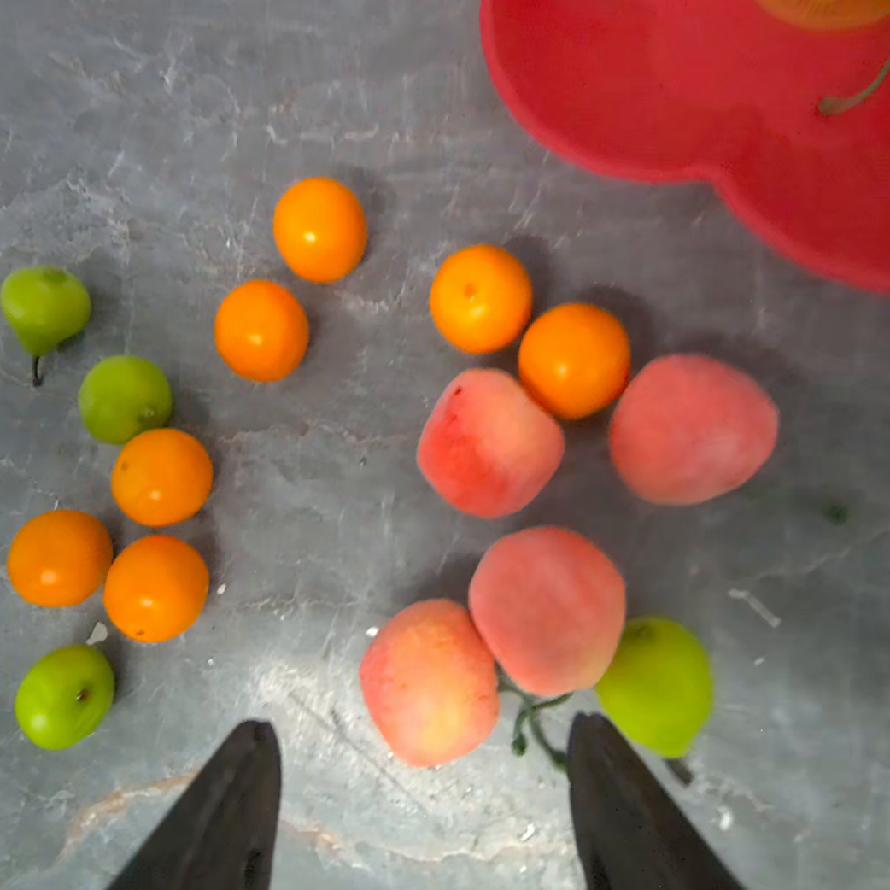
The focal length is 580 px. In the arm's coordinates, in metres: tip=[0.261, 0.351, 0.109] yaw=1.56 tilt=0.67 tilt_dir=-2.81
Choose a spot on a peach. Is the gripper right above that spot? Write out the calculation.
Peach: at (424, 669)
Where the gripper would land: (488, 655)
Offset right in the image ≈ -0.017 m
Offset up in the image ≈ -0.003 m
Image right, in the arm's axes = (cos(yaw), sin(yaw)) = (cos(1.56), sin(1.56)) = (0.011, 1.000)
Image up, in the arm's axes = (-sin(yaw), cos(yaw)) = (-1.000, 0.011)
Move = offset right × image right + offset up × image up = -0.017 × (0.011, 1.000) + (-0.003) × (-1.000, 0.011) = (0.003, -0.017) m
Target = tip + move = (0.261, 0.351) + (0.003, -0.017) = (0.264, 0.334) m
Length of the move = √(0.003² + (-0.017)²) = 0.017 m
Lined up (within 0.02 m)? 0.017 < 0.02, so yes
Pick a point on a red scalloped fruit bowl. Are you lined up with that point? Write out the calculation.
Red scalloped fruit bowl: at (664, 53)
Where the gripper would land: (488, 655)
Offset right in the image ≈ 0.059 m
Offset up in the image ≈ 0.181 m
Image right, in the arm's axes = (cos(yaw), sin(yaw)) = (cos(1.56), sin(1.56)) = (0.011, 1.000)
Image up, in the arm's axes = (-sin(yaw), cos(yaw)) = (-1.000, 0.011)
Move = offset right × image right + offset up × image up = 0.059 × (0.011, 1.000) + 0.181 × (-1.000, 0.011) = (-0.180, 0.061) m
Target = tip + move = (0.261, 0.351) + (-0.180, 0.061) = (0.081, 0.412) m
Length of the move = √((-0.180)² + 0.061²) = 0.190 m
Lined up (within 0.02 m)? 0.190 ≥ 0.02, so no
